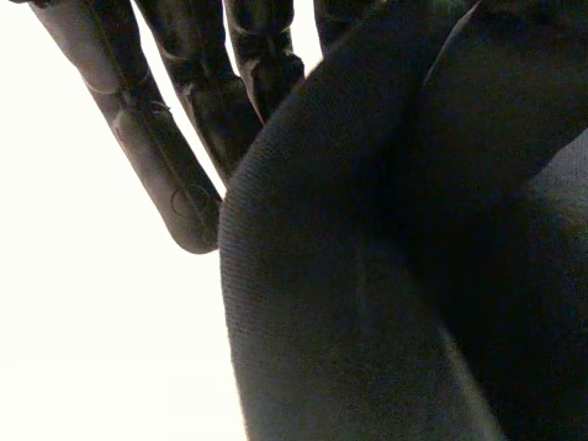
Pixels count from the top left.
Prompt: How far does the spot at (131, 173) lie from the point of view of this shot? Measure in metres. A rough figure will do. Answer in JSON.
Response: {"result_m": 0.71}

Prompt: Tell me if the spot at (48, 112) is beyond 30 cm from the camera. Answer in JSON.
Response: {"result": true}

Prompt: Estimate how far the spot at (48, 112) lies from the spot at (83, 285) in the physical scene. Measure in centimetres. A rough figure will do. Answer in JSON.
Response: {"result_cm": 24}

